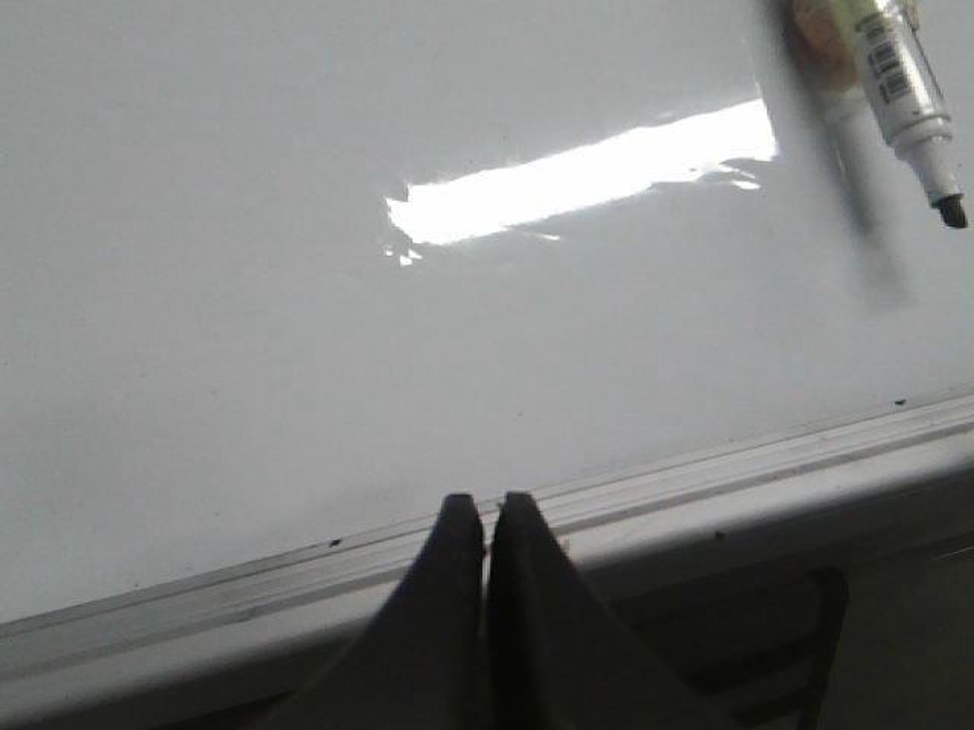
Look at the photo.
The marker @ (877, 29) within 40 cm of the fingers' ends?
Yes
